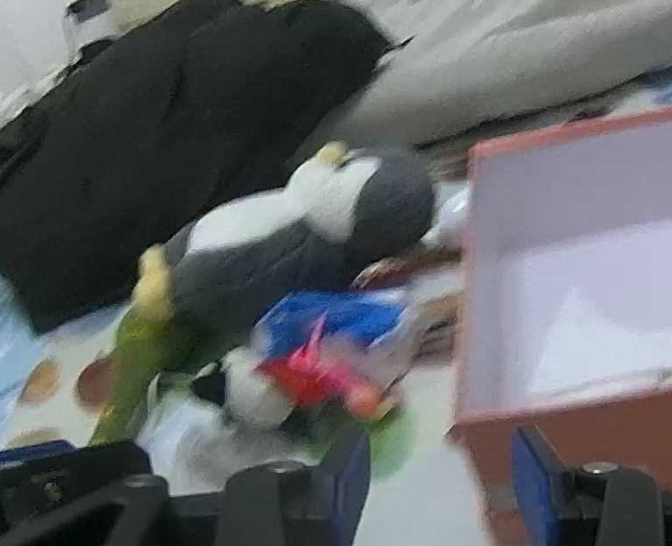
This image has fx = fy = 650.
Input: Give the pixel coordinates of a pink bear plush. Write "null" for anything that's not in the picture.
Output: null
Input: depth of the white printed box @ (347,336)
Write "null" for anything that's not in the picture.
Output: null
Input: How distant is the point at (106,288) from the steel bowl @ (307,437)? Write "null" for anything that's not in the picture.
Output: null
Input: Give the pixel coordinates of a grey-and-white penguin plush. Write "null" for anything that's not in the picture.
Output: (306,243)
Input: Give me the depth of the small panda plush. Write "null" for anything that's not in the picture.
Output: 48 cm.
